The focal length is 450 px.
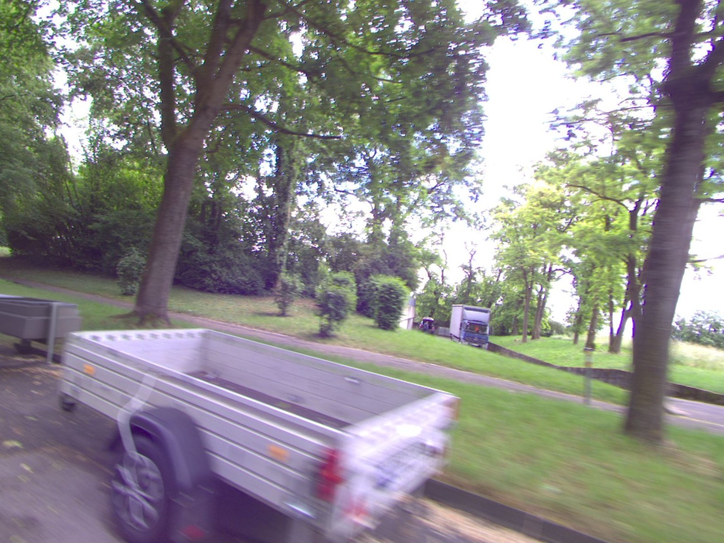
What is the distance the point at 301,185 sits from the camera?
999 inches

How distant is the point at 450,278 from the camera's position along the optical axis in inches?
2435

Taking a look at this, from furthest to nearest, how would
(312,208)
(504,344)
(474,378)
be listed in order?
1. (504,344)
2. (312,208)
3. (474,378)

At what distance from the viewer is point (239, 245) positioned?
79.3 ft

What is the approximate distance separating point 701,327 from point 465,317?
30607 mm

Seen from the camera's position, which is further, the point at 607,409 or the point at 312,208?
the point at 312,208

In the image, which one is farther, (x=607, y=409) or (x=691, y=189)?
(x=607, y=409)

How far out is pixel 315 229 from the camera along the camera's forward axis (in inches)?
893

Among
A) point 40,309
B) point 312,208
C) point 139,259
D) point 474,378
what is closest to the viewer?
point 40,309

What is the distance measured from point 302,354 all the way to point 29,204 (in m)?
22.3

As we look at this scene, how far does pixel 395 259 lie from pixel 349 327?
809 cm

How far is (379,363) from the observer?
9509mm

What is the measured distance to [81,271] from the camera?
2262 centimetres

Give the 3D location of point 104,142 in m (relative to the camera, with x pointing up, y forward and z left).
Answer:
(6.27, 22.59, 13.08)

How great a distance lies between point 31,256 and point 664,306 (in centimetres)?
2899

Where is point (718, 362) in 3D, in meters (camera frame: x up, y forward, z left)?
(-4.39, 22.57, -17.81)

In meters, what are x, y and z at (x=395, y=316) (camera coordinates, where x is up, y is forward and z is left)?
(-1.66, 16.83, -1.26)

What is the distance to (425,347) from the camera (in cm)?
1254

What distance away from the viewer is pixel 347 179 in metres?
10.9

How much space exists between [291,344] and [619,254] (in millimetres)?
17963

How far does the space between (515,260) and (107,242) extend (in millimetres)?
32954

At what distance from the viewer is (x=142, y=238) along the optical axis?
2126cm

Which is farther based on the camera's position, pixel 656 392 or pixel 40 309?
pixel 40 309
